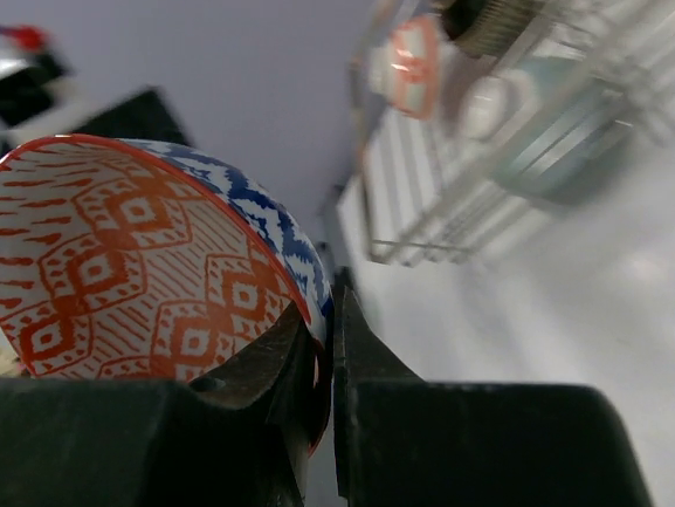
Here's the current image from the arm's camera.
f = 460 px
the red-and-white bowl located at 411,67 distance to camera: 46.8 cm
the rack located at 428,248/point 324,143 closer to camera: the rack located at 428,248
point 125,371 distance from lens: 17.3 cm
larger camera distance the pale teal bowl located at 545,137 or point 287,128: point 287,128
point 116,335 vs point 647,466 nearer: point 116,335
Euclidean the pale teal bowl located at 545,137–the red-and-white bowl located at 411,67: 20.4 cm
point 647,466–the rack located at 428,248 distance: 30.5 cm
sensor-to-point 14,278 distance: 15.5 cm
